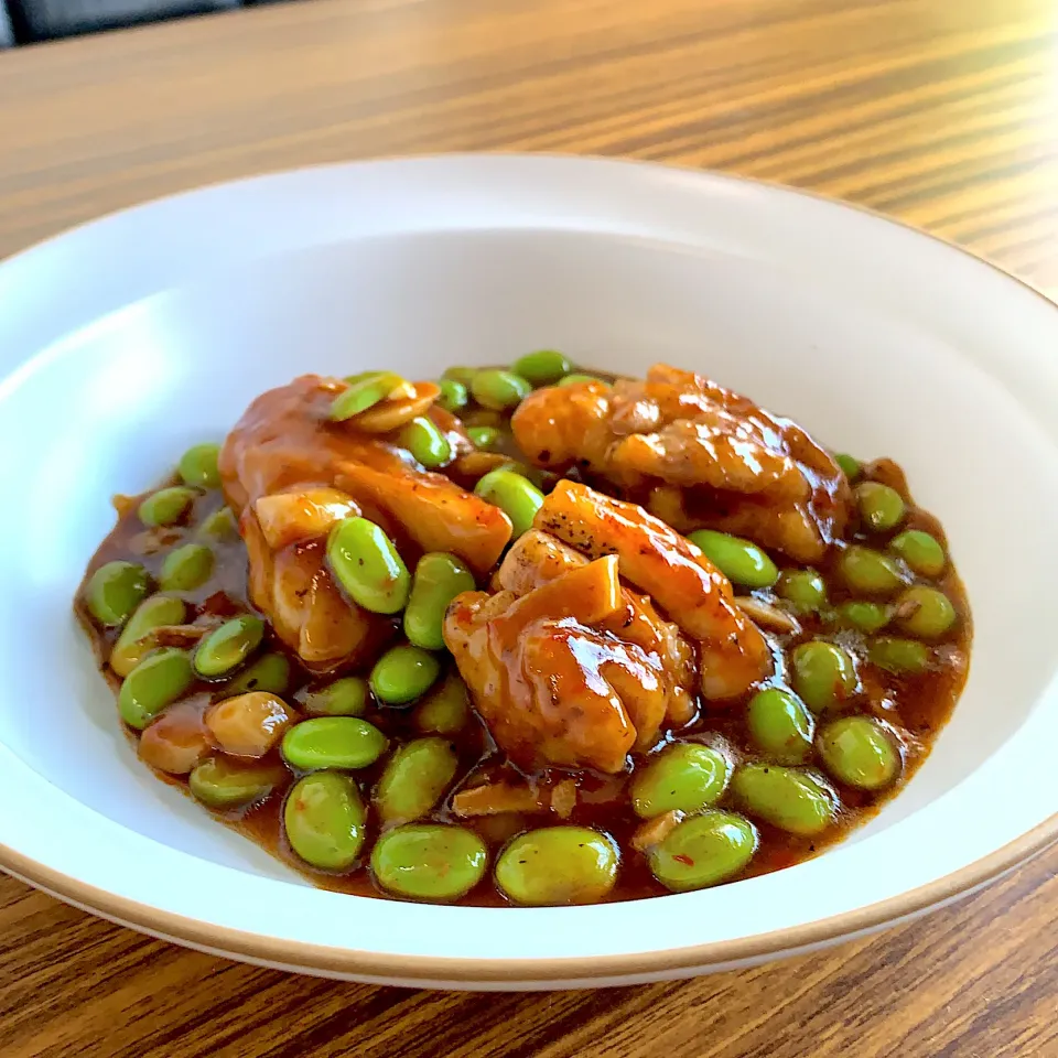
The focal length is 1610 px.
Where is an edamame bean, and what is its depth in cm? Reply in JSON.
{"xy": [558, 866], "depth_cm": 19.9}
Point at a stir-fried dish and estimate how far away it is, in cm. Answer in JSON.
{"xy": [526, 635], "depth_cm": 20.8}
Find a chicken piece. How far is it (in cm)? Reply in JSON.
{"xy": [693, 456], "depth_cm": 24.3}
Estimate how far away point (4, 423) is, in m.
0.249
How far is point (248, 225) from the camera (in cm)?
28.6
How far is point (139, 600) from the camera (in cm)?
24.2
